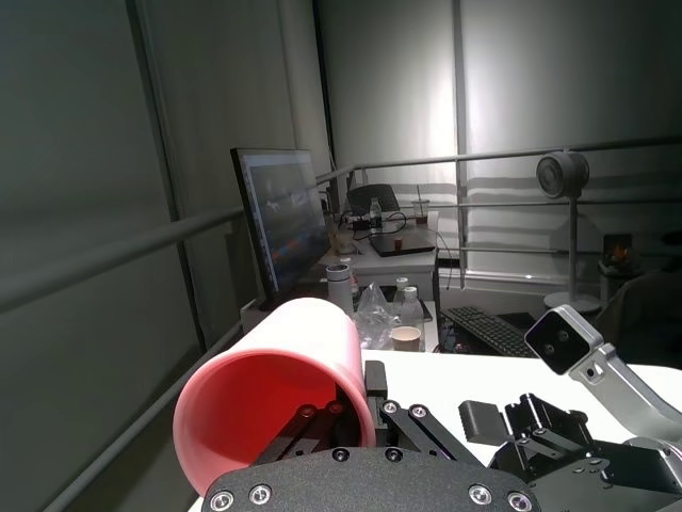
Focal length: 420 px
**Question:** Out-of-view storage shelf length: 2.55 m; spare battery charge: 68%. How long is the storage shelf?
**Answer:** 2.55 m

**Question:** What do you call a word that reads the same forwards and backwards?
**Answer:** A palindrome

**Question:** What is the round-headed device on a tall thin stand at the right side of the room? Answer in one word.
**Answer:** Fan

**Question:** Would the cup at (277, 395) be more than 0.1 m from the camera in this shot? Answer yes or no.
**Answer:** Yes

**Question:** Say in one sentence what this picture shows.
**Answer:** It shows a robot gripper grasping a cup in a dim office-like room with desks, a screen and covered windows.

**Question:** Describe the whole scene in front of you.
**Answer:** A black gripper is holding a pink cup tipped on its side near a white tabletop, with another robotic gripper to the right. Behind it are desks with a monitor, bottles, a laptop and a keyboard. Pale blinds and metal railings line the room, and a fan on a stand is on the right.

